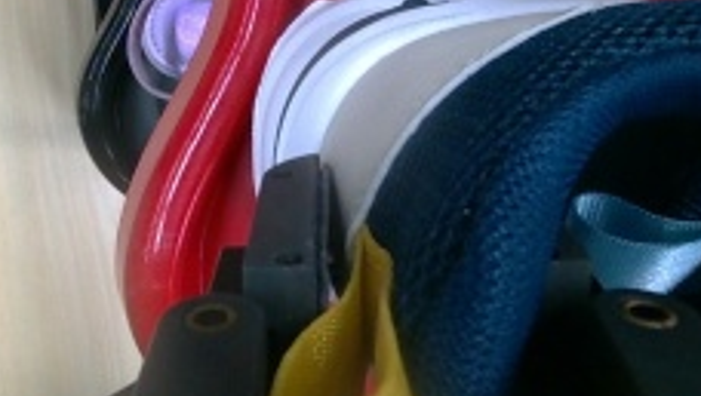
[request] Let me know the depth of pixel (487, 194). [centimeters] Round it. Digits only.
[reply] 8
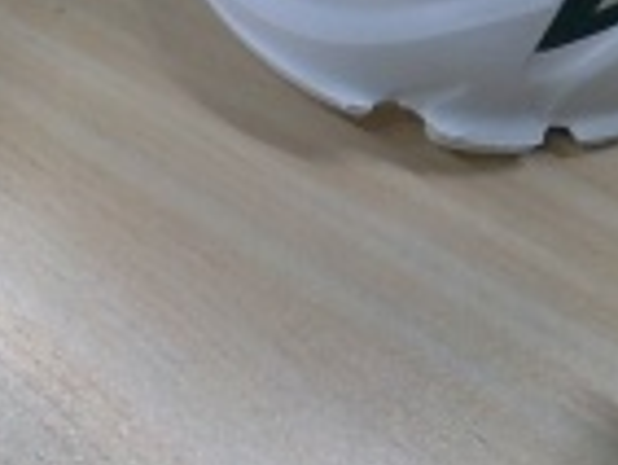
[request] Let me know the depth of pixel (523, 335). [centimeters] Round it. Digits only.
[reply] 11
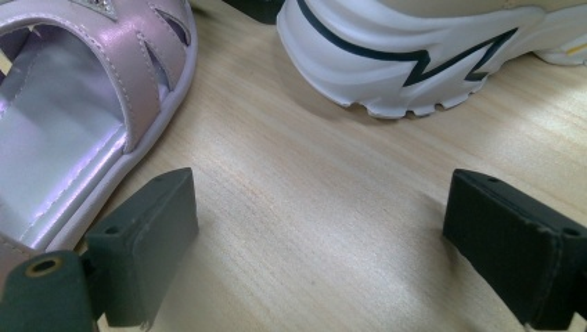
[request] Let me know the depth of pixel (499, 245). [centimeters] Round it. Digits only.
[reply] 7
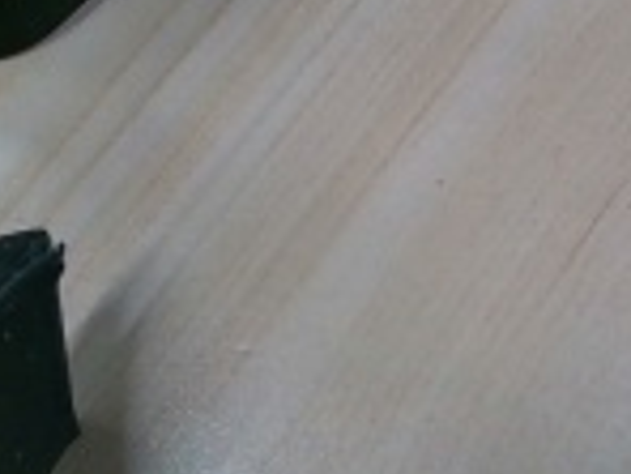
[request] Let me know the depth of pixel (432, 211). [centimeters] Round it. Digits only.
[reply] 11
